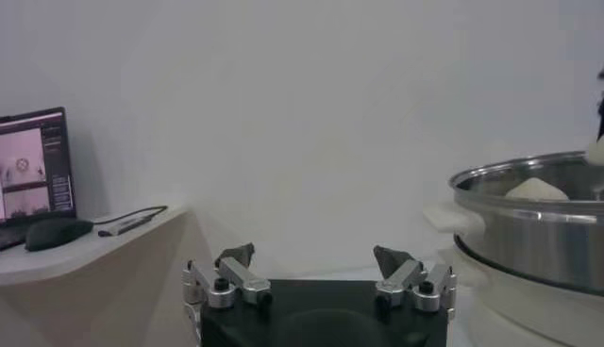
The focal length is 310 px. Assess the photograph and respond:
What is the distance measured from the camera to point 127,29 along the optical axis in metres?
0.705

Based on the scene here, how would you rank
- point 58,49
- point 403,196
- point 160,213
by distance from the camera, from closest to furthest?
point 160,213 → point 403,196 → point 58,49

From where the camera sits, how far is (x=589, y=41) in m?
0.596

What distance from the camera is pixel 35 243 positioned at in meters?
0.479

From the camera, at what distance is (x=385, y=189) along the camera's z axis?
0.671 meters

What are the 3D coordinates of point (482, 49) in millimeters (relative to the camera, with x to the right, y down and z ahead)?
(362, -253, 622)

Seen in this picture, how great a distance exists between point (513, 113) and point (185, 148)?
0.708 metres

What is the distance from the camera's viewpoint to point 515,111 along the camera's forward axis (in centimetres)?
62.3

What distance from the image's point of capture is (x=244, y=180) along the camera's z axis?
2.315 feet

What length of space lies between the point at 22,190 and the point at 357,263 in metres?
0.783

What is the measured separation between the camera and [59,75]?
2.424 feet

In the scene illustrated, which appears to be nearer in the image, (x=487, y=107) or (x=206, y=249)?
(x=487, y=107)

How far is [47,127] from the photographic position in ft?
2.307

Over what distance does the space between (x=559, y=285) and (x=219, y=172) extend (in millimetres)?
618

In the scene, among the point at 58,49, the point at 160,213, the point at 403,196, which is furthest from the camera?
the point at 58,49

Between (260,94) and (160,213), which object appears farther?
(260,94)

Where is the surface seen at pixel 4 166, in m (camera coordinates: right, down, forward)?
(-0.694, -0.019, 0.713)

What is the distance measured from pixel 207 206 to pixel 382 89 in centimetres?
47.1

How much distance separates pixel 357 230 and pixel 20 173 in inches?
30.75

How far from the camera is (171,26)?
69.1 cm

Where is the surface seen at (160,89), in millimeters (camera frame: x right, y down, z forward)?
(-327, -196, 709)

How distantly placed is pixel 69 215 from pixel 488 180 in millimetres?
821
